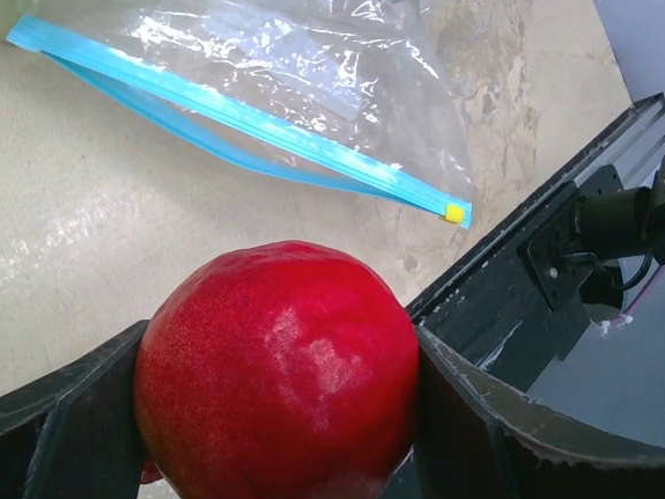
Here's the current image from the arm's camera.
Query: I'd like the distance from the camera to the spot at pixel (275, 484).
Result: approx. 0.098 m
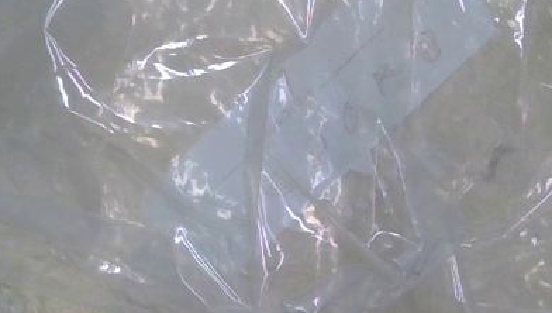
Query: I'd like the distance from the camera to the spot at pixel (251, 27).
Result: approx. 0.194 m
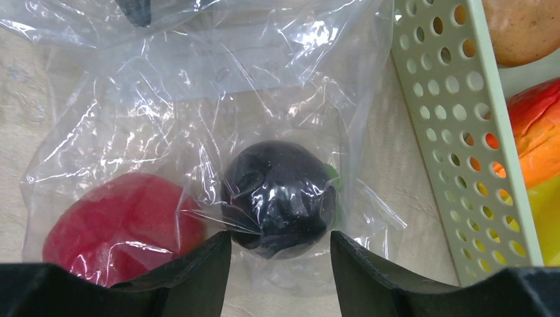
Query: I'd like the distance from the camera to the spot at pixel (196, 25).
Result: approx. 0.172 m
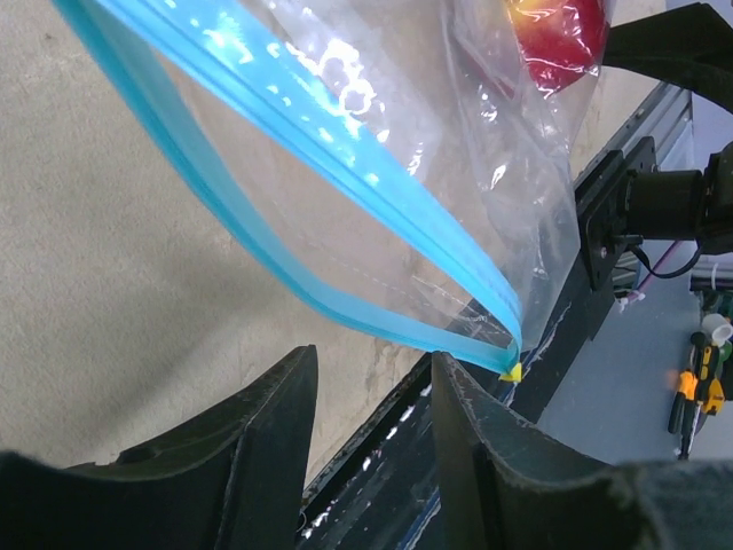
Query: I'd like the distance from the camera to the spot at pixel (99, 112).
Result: approx. 0.147 m
